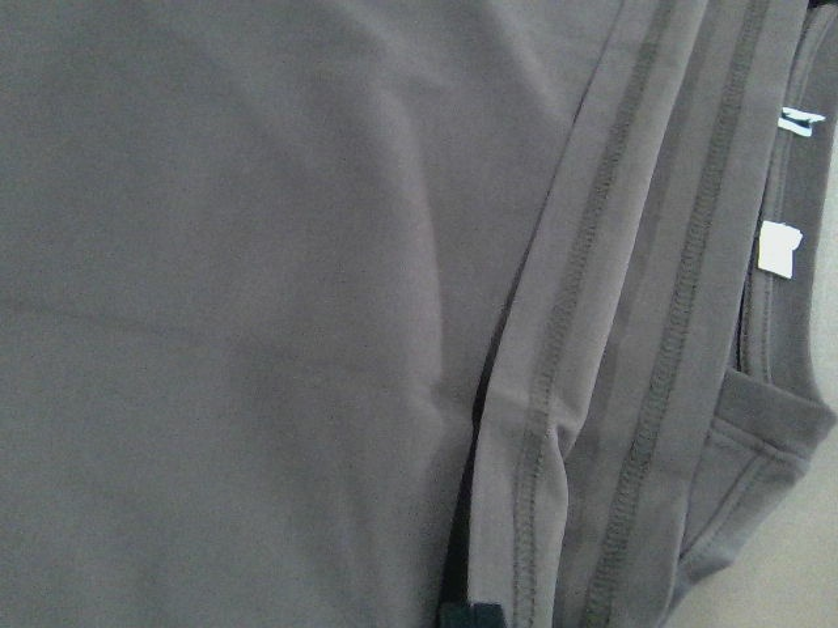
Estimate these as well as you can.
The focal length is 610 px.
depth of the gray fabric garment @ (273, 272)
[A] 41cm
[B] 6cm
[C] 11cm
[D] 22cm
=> [D] 22cm
